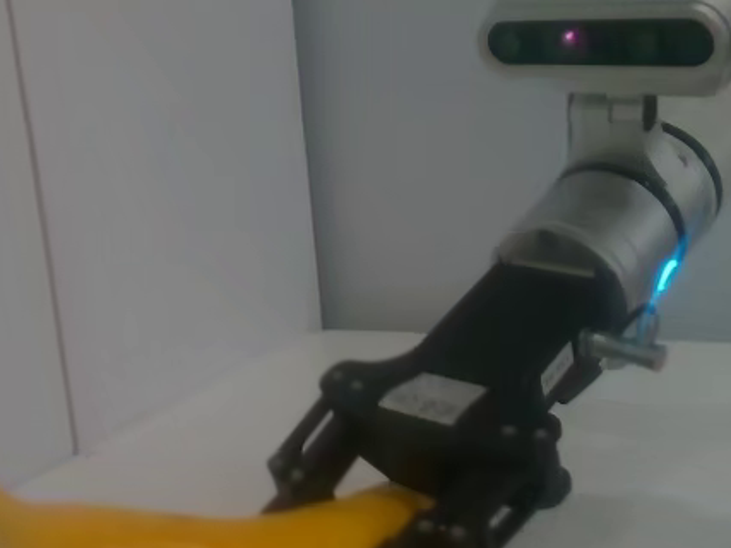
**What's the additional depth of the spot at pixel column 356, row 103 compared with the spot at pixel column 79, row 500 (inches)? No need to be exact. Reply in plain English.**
The depth of the spot at pixel column 356, row 103 minus the depth of the spot at pixel column 79, row 500 comes out to 14 inches.

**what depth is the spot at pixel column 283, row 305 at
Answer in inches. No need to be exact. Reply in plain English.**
Measured from the camera, the spot at pixel column 283, row 305 is 36 inches away.

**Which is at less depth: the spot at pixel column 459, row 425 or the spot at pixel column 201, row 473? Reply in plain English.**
Looking at the spot at pixel column 459, row 425 and the spot at pixel column 201, row 473, what sits nearer the lens is the spot at pixel column 459, row 425.

